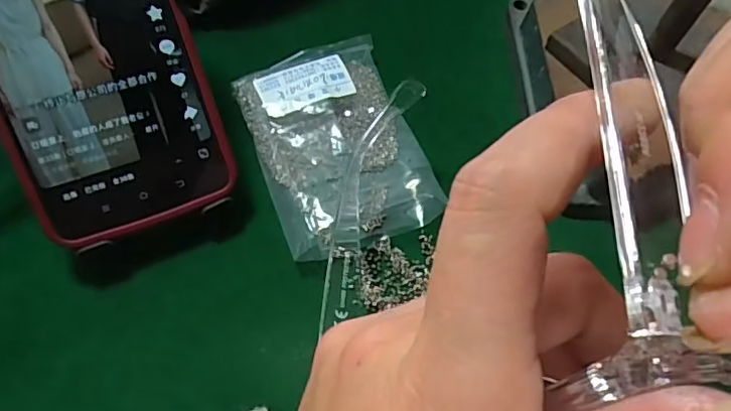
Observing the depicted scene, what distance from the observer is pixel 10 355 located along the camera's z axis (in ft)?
0.749

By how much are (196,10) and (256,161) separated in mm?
106

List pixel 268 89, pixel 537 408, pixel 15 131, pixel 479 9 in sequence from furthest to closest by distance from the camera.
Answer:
pixel 479 9 → pixel 268 89 → pixel 15 131 → pixel 537 408

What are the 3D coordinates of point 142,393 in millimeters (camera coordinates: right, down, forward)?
(-90, 76, 228)

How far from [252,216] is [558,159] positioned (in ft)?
0.635

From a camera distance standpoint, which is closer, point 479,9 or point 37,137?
point 37,137

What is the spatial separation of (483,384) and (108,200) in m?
0.196

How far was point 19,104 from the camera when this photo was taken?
0.716ft

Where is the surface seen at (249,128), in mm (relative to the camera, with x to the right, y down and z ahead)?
(-59, -39, 285)

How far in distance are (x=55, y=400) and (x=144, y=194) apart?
87 mm

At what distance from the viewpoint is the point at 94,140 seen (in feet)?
0.757

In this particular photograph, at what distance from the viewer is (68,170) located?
0.230 metres

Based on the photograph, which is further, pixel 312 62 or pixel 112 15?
pixel 312 62

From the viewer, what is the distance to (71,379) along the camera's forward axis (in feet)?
0.737

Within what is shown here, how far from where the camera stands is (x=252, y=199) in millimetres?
268

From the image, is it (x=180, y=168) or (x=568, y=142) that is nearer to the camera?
(x=568, y=142)

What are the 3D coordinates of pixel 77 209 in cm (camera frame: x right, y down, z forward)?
(-11.9, 0.1, 23.2)

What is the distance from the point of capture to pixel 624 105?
0.333 ft

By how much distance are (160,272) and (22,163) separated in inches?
2.77

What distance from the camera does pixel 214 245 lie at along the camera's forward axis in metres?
0.259

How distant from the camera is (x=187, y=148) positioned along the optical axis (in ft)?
0.800

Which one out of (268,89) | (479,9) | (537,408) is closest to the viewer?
(537,408)
